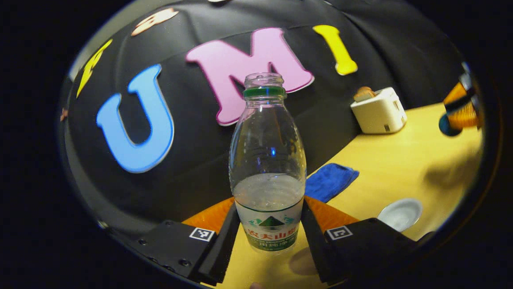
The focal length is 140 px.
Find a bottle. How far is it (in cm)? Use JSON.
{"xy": [266, 159], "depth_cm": 9.0}
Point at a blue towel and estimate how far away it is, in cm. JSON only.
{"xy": [333, 177], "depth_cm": 37.0}
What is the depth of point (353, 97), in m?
0.533
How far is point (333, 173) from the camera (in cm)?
38.7
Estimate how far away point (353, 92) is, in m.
0.530
